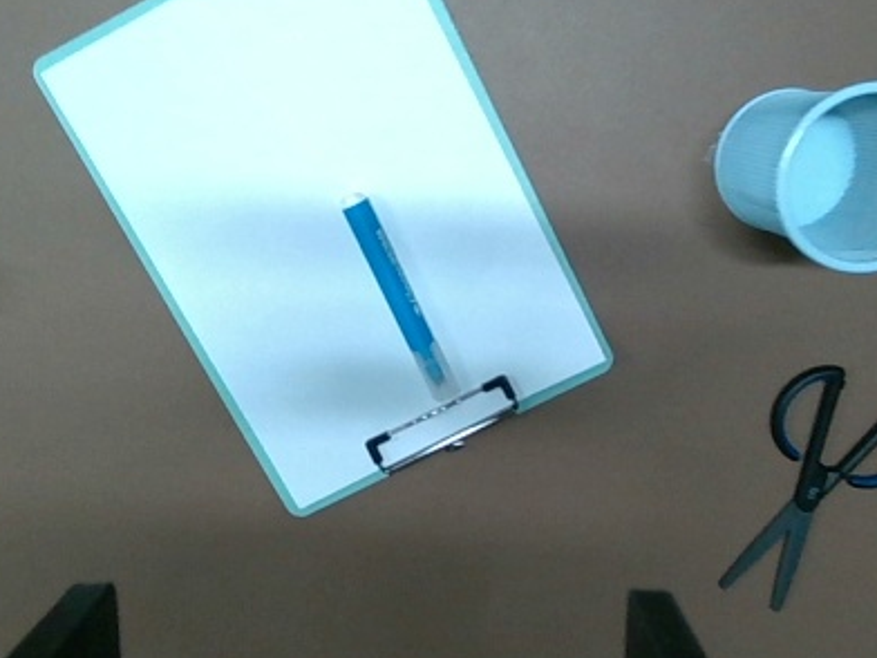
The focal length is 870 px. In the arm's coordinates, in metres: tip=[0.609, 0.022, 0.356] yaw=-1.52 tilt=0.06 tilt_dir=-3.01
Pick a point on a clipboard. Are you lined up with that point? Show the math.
Clipboard: pixel (300, 74)
Going straight down, the gripper lands at: (409, 296)
Gap right in the picture ≈ -0.060 m
Gap up in the picture ≈ 0.126 m
Picture right, in the arm's axes = (cos(yaw), sin(yaw)) = (cos(-1.52), sin(-1.52)) = (0.051, -0.999)
Picture up, in the arm's axes = (-sin(yaw), cos(yaw)) = (0.999, 0.051)
Move = gap right · picture right + gap up · picture up = -0.060 · (0.051, -0.999) + 0.126 · (0.999, 0.051) = (0.123, 0.066) m
New position = tip + move = (0.609, 0.022) + (0.123, 0.066) = (0.732, 0.088) m
Length of the move = √(0.123² + 0.066²) = 0.140 m
Lined up (within 0.02 m)? 0.140 ≥ 0.02, so no
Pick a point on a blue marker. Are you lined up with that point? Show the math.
Blue marker: pixel (359, 213)
Going straight down, the gripper lands at: (409, 296)
Gap right in the picture ≈ -0.028 m
Gap up in the picture ≈ 0.048 m
Picture right, in the arm's axes = (cos(yaw), sin(yaw)) = (cos(-1.52), sin(-1.52)) = (0.051, -0.999)
Picture up, in the arm's axes = (-sin(yaw), cos(yaw)) = (0.999, 0.051)
Move = gap right · picture right + gap up · picture up = -0.028 · (0.051, -0.999) + 0.048 · (0.999, 0.051) = (0.047, 0.030) m
New position = tip + move = (0.609, 0.022) + (0.047, 0.030) = (0.656, 0.052) m
Length of the move = √(0.047² + 0.030²) = 0.056 m
Lined up (within 0.02 m)? 0.056 ≥ 0.02, so no
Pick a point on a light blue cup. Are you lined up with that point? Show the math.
Light blue cup: pixel (851, 171)
Going straight down, the gripper lands at: (409, 296)
Gap right in the picture ≈ 0.253 m
Gap up in the picture ≈ 0.070 m
Picture right, in the arm's axes = (cos(yaw), sin(yaw)) = (cos(-1.52), sin(-1.52)) = (0.051, -0.999)
Picture up, in the arm's axes = (-sin(yaw), cos(yaw)) = (0.999, 0.051)
Move = gap right · picture right + gap up · picture up = 0.253 · (0.051, -0.999) + 0.070 · (0.999, 0.051) = (0.083, -0.249) m
New position = tip + move = (0.609, 0.022) + (0.083, -0.249) = (0.692, -0.227) m
Length of the move = √(0.083² + (-0.249)²) = 0.262 m
Lined up (within 0.02 m)? 0.262 ≥ 0.02, so no
